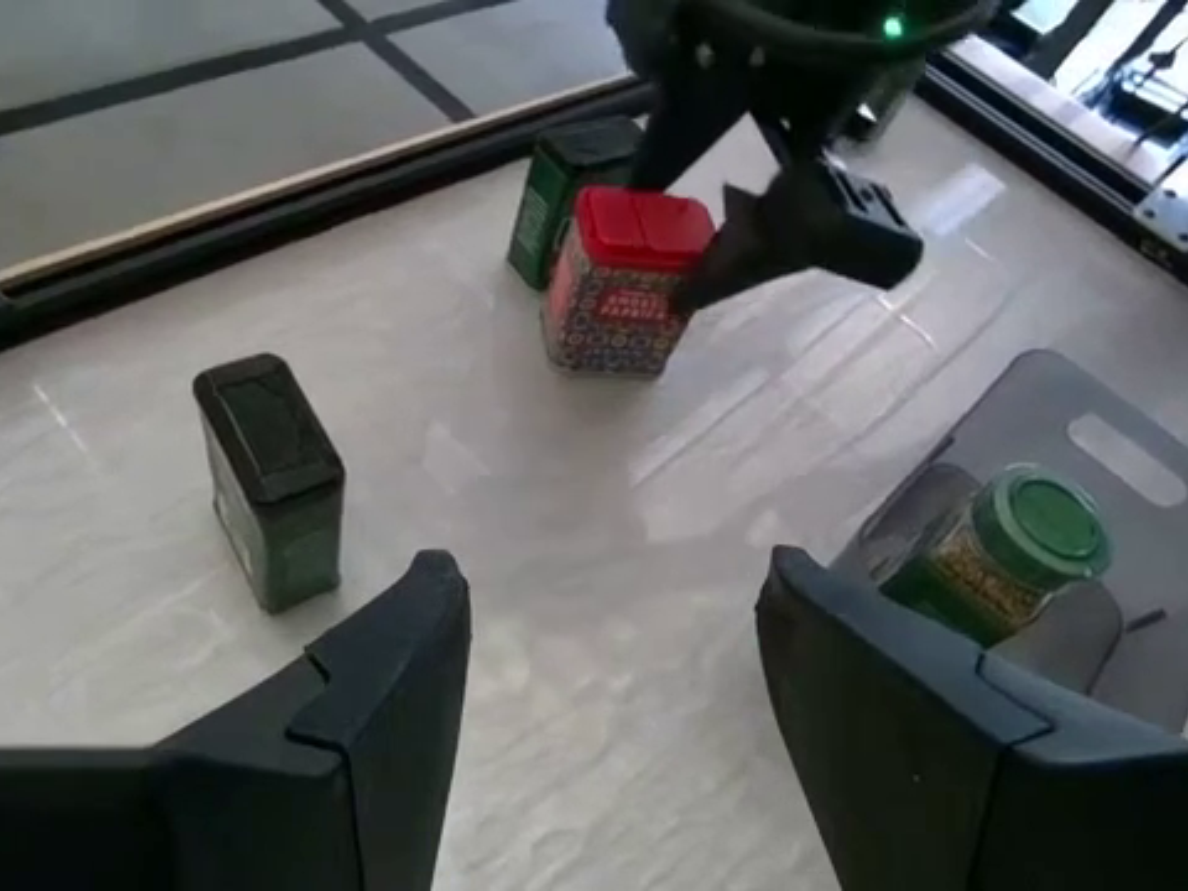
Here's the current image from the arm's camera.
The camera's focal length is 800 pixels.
From the camera's viewpoint, on which side of the red-topped jar located at (x=642, y=233) is the green-lidded jar located at (x=1020, y=543) not located: left or right?
left
A tray lid slides in from the camera's right side. Which is hidden first: the green-lidded jar located at (x=1020, y=543) or the red-topped jar located at (x=642, y=233)?
the green-lidded jar
To back away from the dark box located at (x=273, y=459), should the gripper move toward the left or right side of the image?
right
